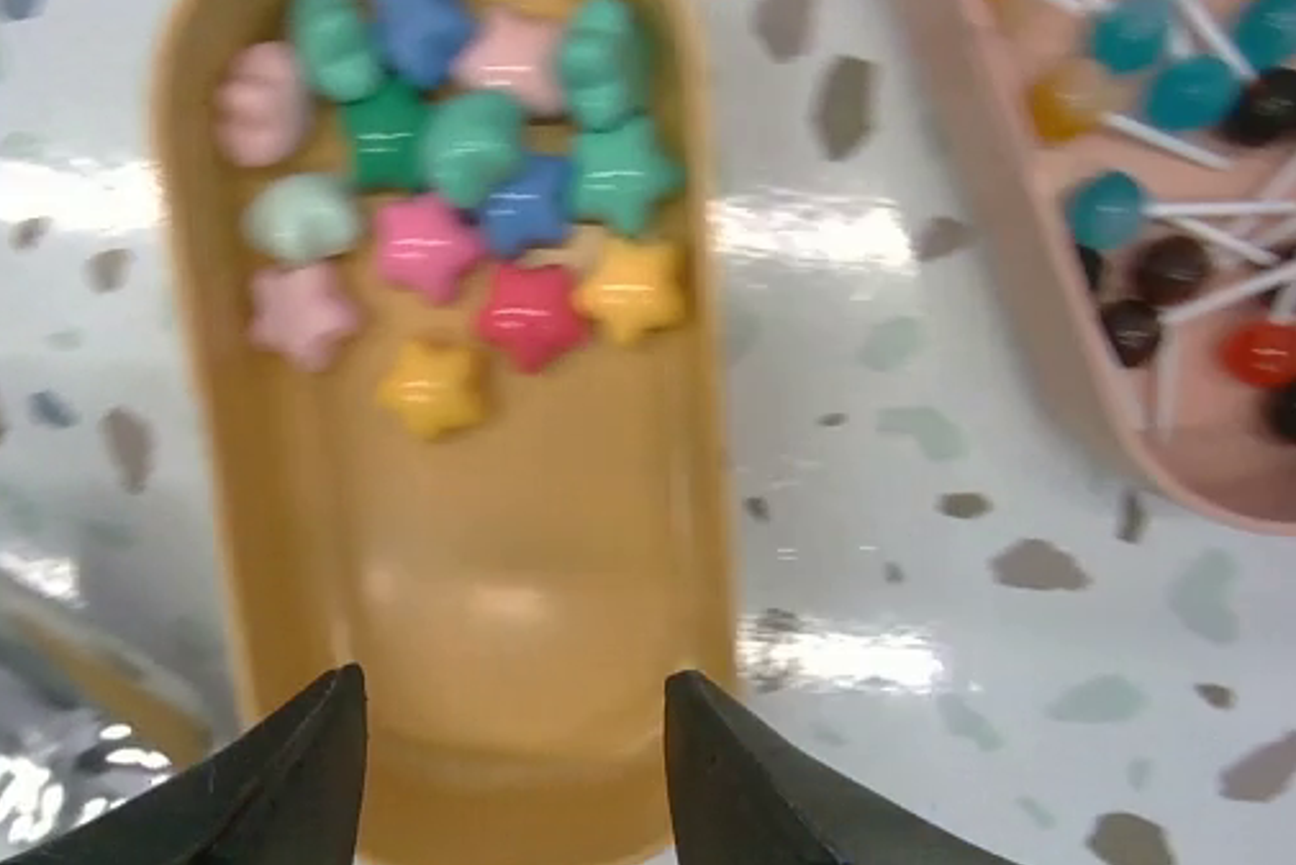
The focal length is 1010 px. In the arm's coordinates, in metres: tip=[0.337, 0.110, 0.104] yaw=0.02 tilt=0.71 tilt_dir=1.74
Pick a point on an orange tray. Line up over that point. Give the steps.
Orange tray: at (519, 571)
Going straight down, the gripper lands at: (564, 581)
Gap right in the image ≈ -0.011 m
Gap up in the image ≈ 0.002 m
Image right, in the arm's axes = (cos(yaw), sin(yaw)) = (cos(0.02), sin(0.02)) = (1.000, 0.020)
Image up, in the arm's axes = (-sin(yaw), cos(yaw)) = (-0.020, 1.000)
Move = gap right · image right + gap up · image up = -0.011 · (1.000, 0.020) + 0.002 · (-0.020, 1.000) = (-0.011, 0.002) m
Target = tip + move = (0.337, 0.110) + (-0.011, 0.002) = (0.326, 0.112) m
Distance to move = √((-0.011)² + 0.002²) = 0.011 m
Lined up to begin with (within 0.02 m)? 0.011 < 0.02, so yes
